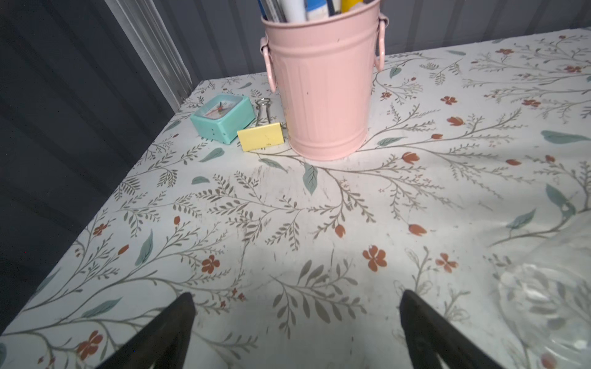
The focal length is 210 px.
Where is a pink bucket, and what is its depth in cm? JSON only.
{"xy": [319, 55], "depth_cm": 14.6}
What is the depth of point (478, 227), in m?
0.151
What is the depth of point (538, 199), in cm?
15.6
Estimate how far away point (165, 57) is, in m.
0.378
